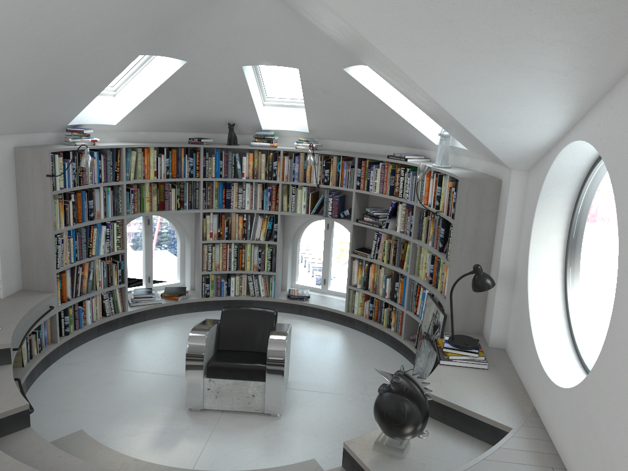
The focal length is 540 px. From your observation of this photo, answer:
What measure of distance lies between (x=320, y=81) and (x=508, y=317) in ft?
9.39

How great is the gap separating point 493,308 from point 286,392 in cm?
198

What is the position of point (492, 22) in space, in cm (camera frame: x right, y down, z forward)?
(76, -84, 233)

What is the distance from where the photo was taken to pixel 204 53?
16.9 ft

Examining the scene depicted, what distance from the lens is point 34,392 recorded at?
474 centimetres

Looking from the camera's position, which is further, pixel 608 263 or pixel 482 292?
pixel 608 263

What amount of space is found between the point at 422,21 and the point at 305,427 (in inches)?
132

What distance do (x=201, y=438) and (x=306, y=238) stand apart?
2516 centimetres

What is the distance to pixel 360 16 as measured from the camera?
7.80 feet

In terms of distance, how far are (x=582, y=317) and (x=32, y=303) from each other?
14.9 meters

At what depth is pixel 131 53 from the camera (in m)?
4.59

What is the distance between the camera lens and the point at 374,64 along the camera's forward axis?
12.7ft

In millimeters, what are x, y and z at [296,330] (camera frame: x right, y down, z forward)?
(-203, 1298, 6318)

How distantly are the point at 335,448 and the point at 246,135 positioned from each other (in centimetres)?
392

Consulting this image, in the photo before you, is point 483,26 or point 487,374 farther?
point 487,374

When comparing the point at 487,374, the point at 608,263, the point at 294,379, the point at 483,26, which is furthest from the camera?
the point at 608,263

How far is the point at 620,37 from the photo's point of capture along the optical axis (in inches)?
92.1

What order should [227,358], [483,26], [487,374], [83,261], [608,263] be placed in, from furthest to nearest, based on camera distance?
[608,263] > [83,261] > [227,358] > [487,374] > [483,26]

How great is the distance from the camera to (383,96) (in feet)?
17.2

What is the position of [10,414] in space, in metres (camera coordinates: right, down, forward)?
(-1.99, 1.29, 3.57)

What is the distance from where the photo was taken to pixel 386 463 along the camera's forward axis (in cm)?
323

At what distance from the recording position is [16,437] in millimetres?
3558

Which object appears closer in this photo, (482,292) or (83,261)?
(482,292)
